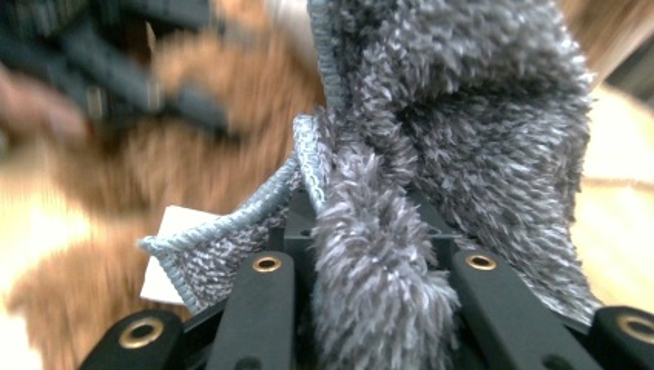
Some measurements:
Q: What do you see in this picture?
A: My black gripper is holding a fluffy grey cloth with a light blue-grey stitched edge, with a blurry brown furry-looking thing and another black mechanical part behind it.
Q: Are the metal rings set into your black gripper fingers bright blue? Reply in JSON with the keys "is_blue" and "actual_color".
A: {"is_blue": false, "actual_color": "gold"}
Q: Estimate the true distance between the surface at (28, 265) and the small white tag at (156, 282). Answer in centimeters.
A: 7.0 cm
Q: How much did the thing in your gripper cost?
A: I can't tell its price from a photo.
